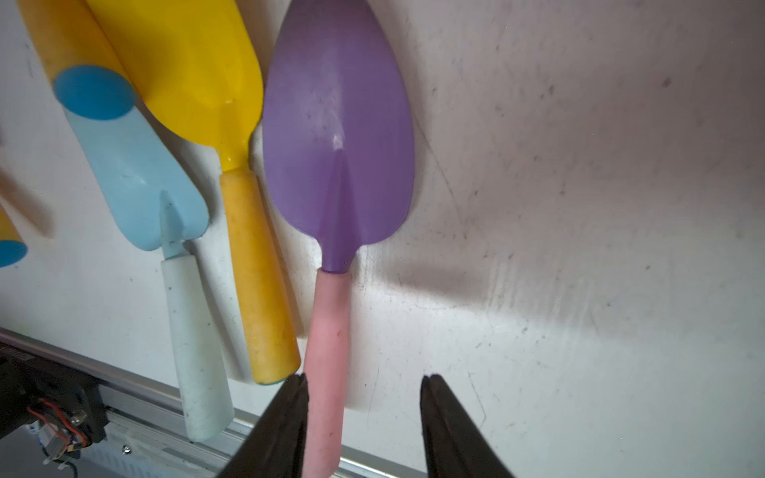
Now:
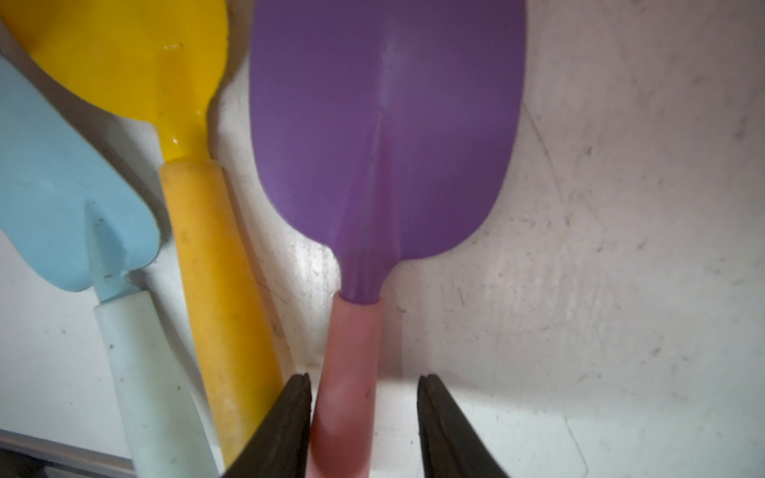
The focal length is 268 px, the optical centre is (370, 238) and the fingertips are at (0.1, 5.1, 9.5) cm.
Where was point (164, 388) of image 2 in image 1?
[200, 322]
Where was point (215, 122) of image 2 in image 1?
[252, 148]
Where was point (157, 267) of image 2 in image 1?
[202, 239]
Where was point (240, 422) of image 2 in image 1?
[264, 340]
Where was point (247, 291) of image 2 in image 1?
[269, 255]
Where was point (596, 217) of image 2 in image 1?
[482, 235]
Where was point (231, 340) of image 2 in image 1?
[259, 285]
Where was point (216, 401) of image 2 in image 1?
[248, 325]
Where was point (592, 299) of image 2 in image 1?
[483, 290]
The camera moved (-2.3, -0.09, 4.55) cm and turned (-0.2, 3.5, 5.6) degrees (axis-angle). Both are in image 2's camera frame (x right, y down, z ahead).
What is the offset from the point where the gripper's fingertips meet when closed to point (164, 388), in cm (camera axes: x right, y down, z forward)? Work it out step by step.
In image 1: (200, 322)
Lens distortion: small
With the camera's turn undone = (200, 322) rotated by (0.2, -3.5, -5.6) degrees = (186, 342)
Parallax in y = 342 - 388 = -46 px
Pixels from centre = 342 - 238 = 104 px
Depth = (focal length * move down - pixels from centre * move ahead) / parallax = (268 * (-0.09) - 104 * 4.55) / (-46) = (-24.12 - 473.2) / (-46) = -497.32 / (-46) = 10.8 cm
Right of the camera: about -8.3 cm
Down from the camera: about 5.7 cm
From the fingertips = (right, down, depth) - fingertips = (-8.3, 5.7, 10.8) - (0.1, 5.1, 9.5) = (-8.4, 0.6, 1.3) cm
Between the fingers? no
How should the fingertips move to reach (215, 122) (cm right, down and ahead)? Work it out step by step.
In image 1: (252, 148)
Lens distortion: small
With the camera's turn undone = (252, 148) rotated by (0.2, -3.5, -5.6) degrees = (223, 157)
Parallax in y = 157 - 122 = 35 px
Pixels from centre = 157 - 238 = -81 px
Depth = (focal length * move down - pixels from centre * move ahead) / parallax = (268 * (-0.09) - (-81) * 4.55) / 35 = (-24.12 - (-368.55)) / 35 = 344.43 / 35 = 9.8 cm
Right of the camera: about -5.7 cm
Down from the camera: about -4.0 cm
From the fingertips = (right, down, depth) - fingertips = (-5.7, -4.0, 9.8) - (0.1, 5.1, 9.5) = (-5.8, -9.1, 0.3) cm
Between the fingers? no
